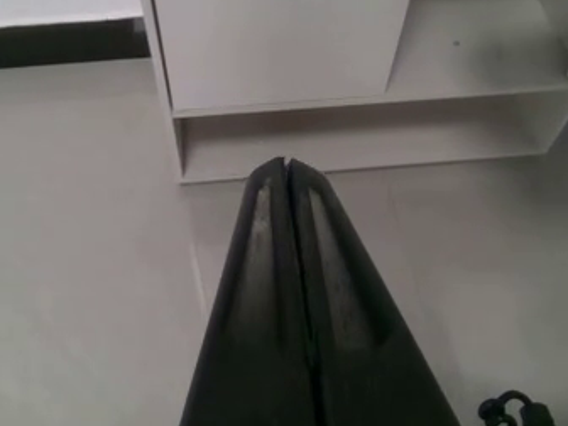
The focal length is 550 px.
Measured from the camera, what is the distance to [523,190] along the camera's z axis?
665 mm

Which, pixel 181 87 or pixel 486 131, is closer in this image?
pixel 181 87

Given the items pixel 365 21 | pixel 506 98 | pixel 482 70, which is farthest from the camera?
pixel 506 98

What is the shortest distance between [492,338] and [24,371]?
1.494 feet

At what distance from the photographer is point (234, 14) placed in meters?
0.45

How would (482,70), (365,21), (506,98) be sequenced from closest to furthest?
1. (365,21)
2. (482,70)
3. (506,98)

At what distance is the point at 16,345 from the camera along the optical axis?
0.52 m

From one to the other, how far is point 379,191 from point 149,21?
329 mm

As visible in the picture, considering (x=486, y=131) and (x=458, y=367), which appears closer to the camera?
(x=458, y=367)

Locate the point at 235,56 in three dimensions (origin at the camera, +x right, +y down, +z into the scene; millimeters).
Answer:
(-45, -138, 487)

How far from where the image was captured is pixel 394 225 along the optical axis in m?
0.63

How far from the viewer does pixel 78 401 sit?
0.50m

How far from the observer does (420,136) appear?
2.231 ft

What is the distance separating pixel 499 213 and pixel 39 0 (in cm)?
60.1

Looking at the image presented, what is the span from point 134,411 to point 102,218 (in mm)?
215

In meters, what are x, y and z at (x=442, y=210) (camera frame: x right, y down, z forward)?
(0.175, -0.003, 0.644)

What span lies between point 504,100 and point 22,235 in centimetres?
59.5

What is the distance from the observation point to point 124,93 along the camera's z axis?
0.70m

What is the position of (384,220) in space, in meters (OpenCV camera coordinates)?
(0.109, 0.008, 0.630)

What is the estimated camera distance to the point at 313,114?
677mm

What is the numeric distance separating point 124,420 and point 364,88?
0.38 metres

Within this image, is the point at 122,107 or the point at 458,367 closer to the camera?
the point at 458,367

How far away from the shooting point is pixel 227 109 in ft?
1.77
